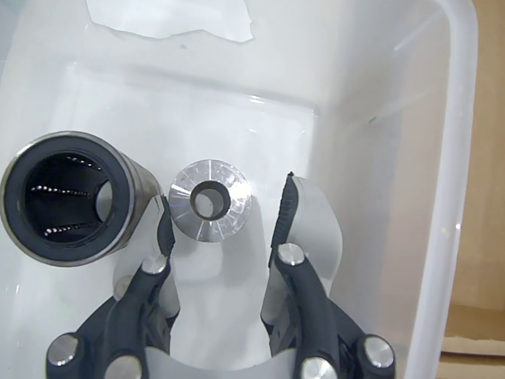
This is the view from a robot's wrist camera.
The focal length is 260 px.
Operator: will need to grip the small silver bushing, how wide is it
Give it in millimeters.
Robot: 38
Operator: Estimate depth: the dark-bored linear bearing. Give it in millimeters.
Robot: 125
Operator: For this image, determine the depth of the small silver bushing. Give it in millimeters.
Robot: 119
